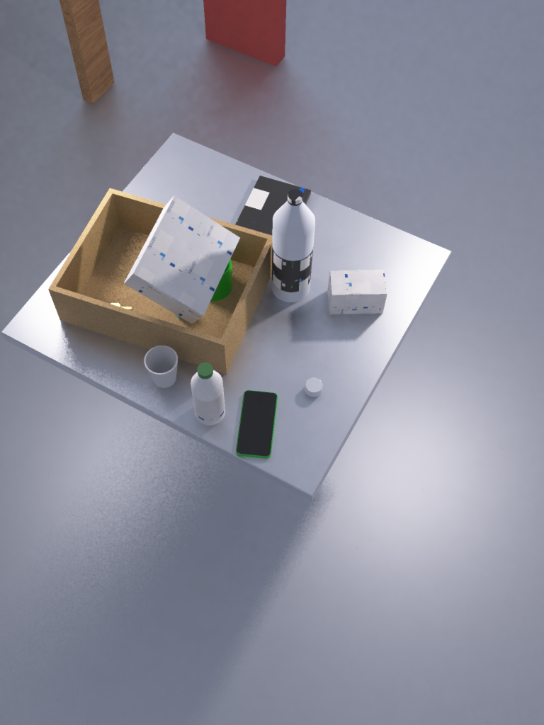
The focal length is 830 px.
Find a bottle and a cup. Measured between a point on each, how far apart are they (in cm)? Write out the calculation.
Bottle: at (207, 395), depth ≈ 162.2 cm
Cup: at (161, 364), depth ≈ 178.4 cm
Difference across the image ≈ 12.6 cm
Depth difference = 178.4 - 162.2 = 16.2 cm
Total distance = √(difference across the image² + depth difference²) = √(12.6² + 16.2²) = 20.5 cm
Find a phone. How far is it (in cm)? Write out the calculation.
Pixel: (256, 424)
Opposite edges: (239, 422), (273, 426)
Apparent size = √((273 - 239)² + (426 - 422)²) = 34 px
Physical size ≈ 7.1 cm
Depth = focal length × physical size / apparent size = 830 × 7.1 / 34 = 173.3 cm
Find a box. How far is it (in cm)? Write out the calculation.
Pixel: (356, 292)
Opposite edges: (328, 292), (386, 291)
Apparent size = √((386 - 328)² + (292 - 291)²) = 58 px
Physical size ≈ 12.7 cm
Depth = focal length × physical size / apparent size = 830 × 12.7 / 58 = 181.7 cm
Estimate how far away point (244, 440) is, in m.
1.708
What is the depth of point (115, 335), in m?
1.824
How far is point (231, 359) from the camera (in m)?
1.799
